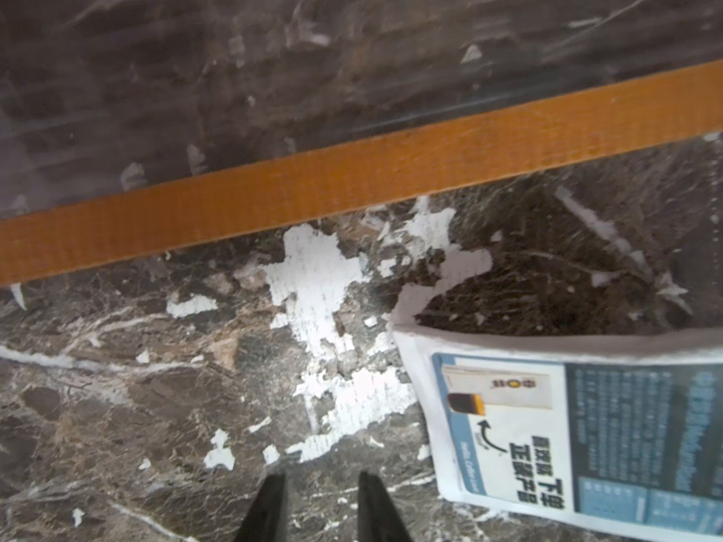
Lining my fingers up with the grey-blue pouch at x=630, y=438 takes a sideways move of 104 mm right.
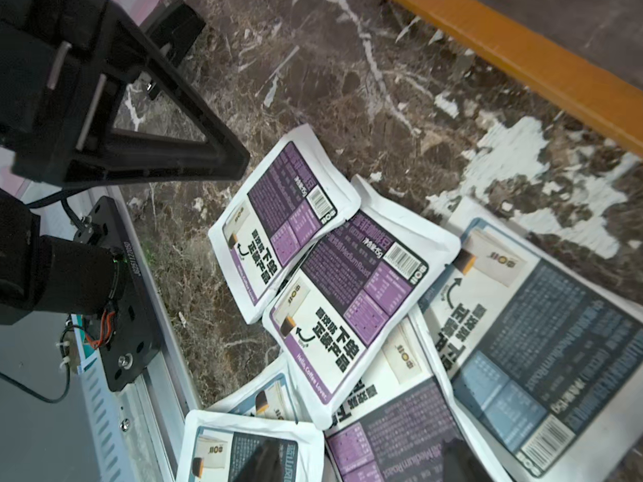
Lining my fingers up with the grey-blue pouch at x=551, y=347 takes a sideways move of 89 mm right.
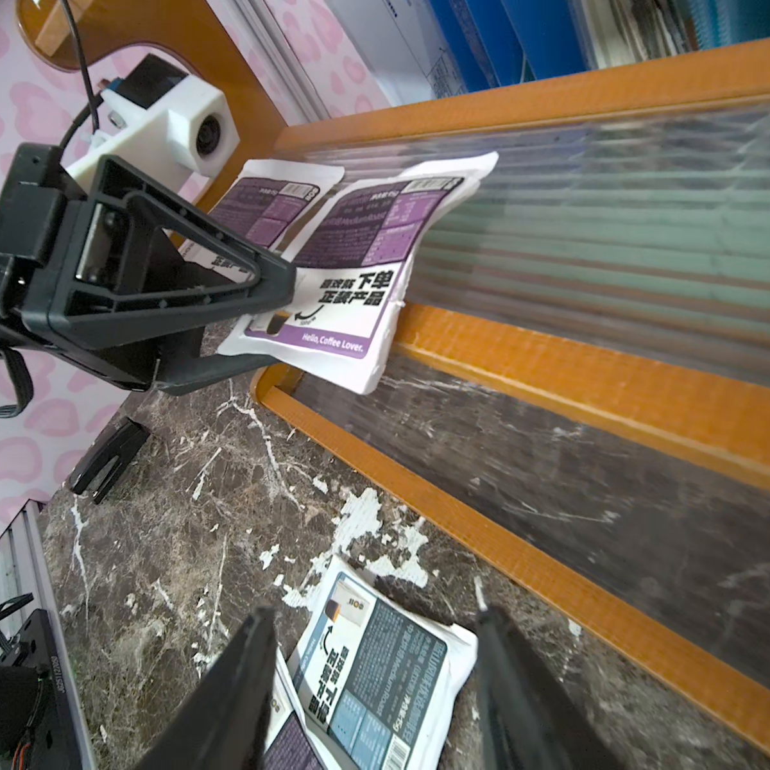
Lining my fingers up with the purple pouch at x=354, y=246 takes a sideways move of 10 mm left.
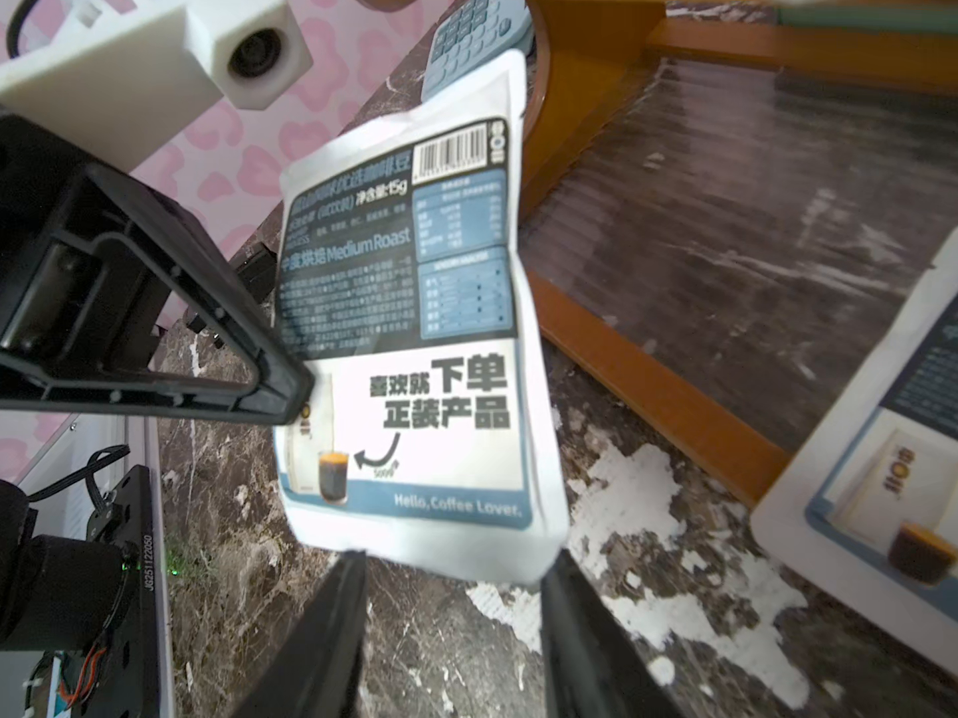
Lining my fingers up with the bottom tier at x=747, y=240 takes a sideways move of 137 mm right.
